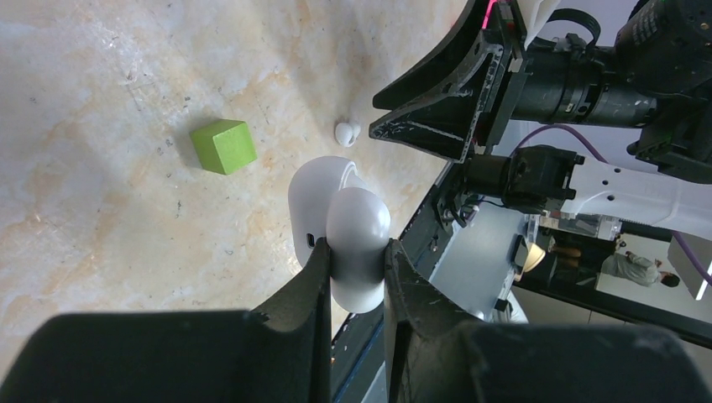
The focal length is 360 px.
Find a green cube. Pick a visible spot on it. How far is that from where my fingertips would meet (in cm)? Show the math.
Where the fingertips would meet: pixel (361, 248), depth: about 14.9 cm
Green cube: pixel (223, 144), depth: about 21.2 cm
Ahead = object depth - fingertip depth = 21.2 - 14.9 = 6.3 cm
Right of the fingertips: about -8.1 cm
Down from the fingertips: about -5.3 cm
Total distance = sqrt(ahead^2 + right^2 + down^2) = sqrt(6.3^2 + (-8.1)^2 + (-5.3)^2) = 11.5 cm
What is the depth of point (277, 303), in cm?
8.4
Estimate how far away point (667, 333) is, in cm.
3.4
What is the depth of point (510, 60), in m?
0.227
